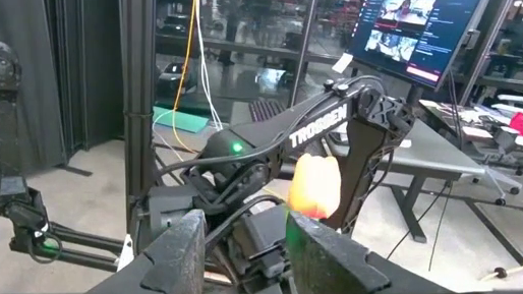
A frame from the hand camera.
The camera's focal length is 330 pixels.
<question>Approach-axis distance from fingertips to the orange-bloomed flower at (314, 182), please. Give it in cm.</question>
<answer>12.0 centimeters forward.</answer>
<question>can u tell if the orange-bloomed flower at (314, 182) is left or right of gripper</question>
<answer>From what I can see, right.</answer>
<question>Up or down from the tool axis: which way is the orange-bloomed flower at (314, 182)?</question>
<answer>Shift down.</answer>
